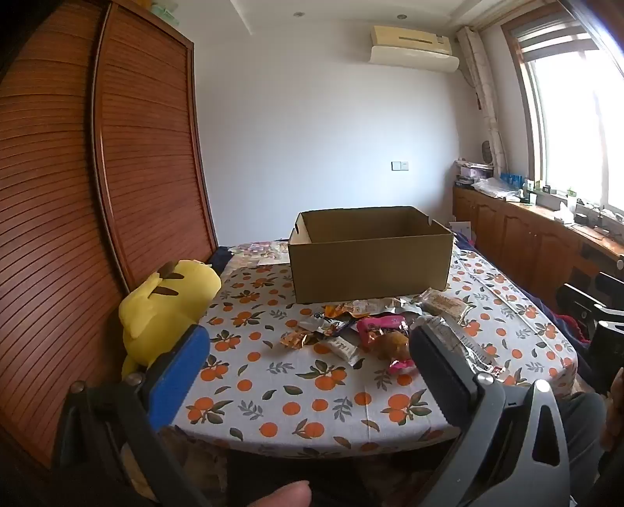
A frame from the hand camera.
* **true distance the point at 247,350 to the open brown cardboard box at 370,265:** 25.3cm.
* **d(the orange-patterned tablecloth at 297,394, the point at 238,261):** 104.0cm.
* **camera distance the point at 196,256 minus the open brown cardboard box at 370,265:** 70.2cm.
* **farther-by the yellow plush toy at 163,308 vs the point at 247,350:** 22.1cm.
